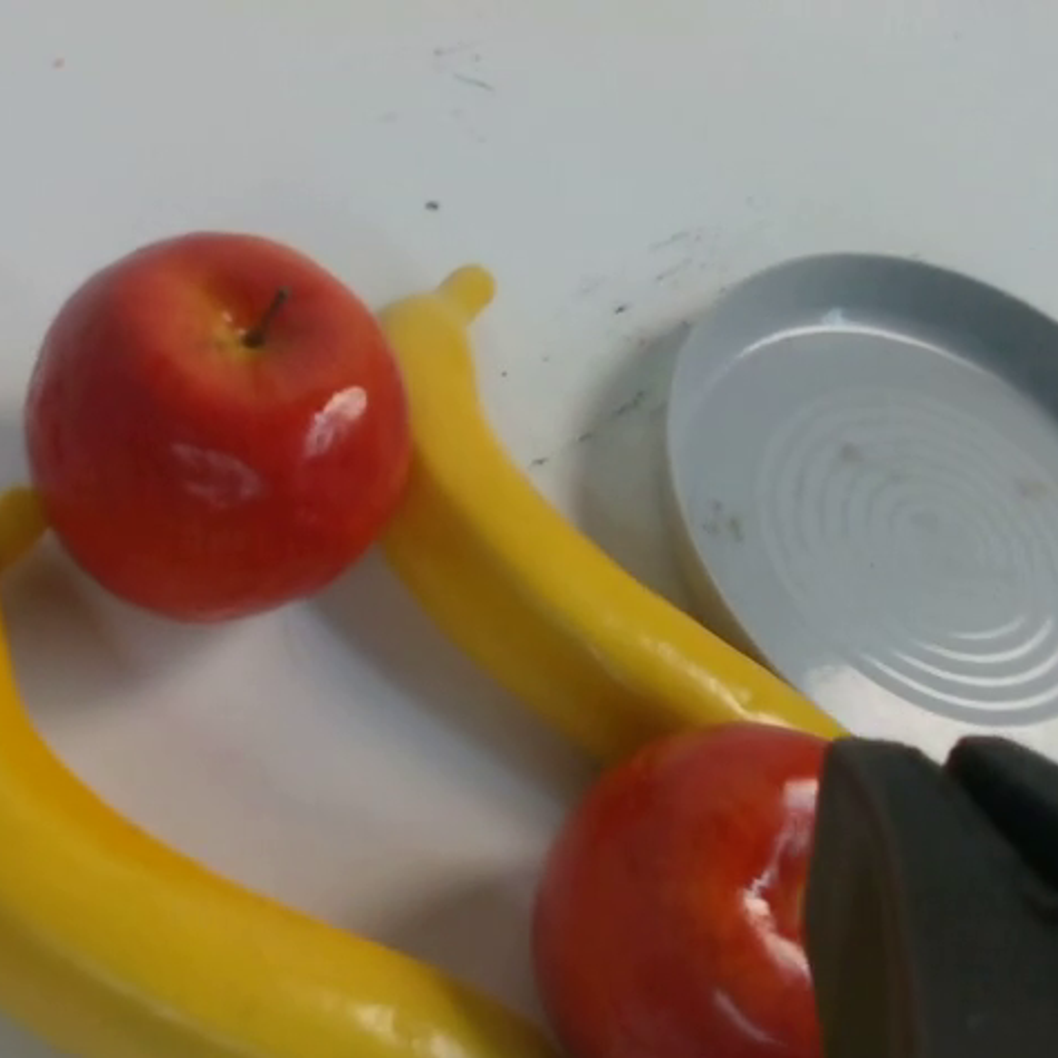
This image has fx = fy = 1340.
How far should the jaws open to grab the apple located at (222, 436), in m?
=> 0.078
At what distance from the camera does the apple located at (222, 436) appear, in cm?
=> 25.6
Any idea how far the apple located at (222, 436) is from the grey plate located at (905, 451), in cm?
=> 22.5
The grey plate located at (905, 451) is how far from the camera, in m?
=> 0.392
